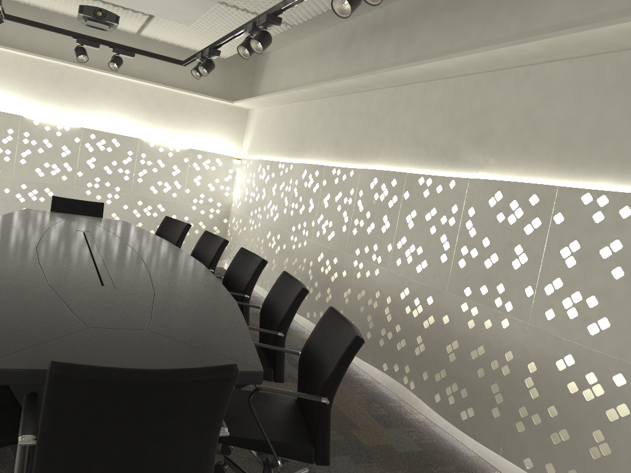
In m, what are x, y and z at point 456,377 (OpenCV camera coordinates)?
(0.75, 0.75, 2.92)

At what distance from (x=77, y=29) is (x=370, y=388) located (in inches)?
194

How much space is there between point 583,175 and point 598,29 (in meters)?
0.63

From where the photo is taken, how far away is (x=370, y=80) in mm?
3886

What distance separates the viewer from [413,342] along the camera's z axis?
3287 millimetres

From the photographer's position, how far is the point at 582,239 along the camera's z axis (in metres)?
2.36

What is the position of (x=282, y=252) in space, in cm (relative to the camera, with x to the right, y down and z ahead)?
(-31, 16, 520)

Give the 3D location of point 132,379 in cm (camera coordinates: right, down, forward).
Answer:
(-39, 30, 116)

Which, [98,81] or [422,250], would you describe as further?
[98,81]

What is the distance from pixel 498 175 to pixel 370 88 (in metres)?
1.57

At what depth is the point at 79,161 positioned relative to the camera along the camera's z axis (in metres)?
5.97

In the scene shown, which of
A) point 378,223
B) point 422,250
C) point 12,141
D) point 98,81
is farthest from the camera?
point 98,81

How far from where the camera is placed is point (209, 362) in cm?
158

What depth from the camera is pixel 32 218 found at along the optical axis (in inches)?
148

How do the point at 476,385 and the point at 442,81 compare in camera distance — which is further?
the point at 442,81

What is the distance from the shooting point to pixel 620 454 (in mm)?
2095

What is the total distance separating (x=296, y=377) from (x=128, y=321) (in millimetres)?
1840

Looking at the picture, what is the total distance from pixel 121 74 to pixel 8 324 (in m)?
5.17

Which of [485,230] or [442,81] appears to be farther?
[442,81]

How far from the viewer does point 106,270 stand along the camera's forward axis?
256cm

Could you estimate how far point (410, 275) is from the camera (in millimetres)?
3355

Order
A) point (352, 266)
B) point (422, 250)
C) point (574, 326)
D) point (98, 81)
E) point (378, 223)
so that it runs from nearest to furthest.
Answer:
point (574, 326)
point (422, 250)
point (378, 223)
point (352, 266)
point (98, 81)

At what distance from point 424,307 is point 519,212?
798 millimetres
